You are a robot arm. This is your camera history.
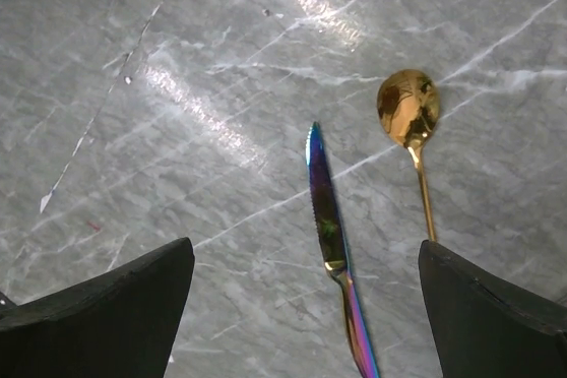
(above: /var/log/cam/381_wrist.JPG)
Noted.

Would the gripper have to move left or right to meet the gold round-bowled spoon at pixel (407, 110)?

right

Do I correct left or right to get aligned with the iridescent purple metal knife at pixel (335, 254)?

right

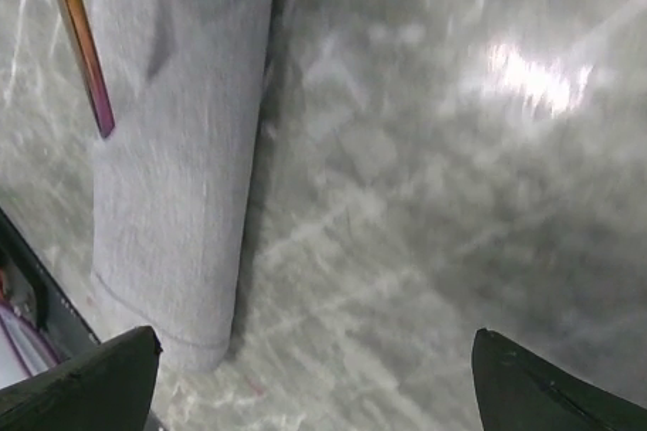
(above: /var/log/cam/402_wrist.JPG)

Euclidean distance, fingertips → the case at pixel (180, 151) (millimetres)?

92 millimetres

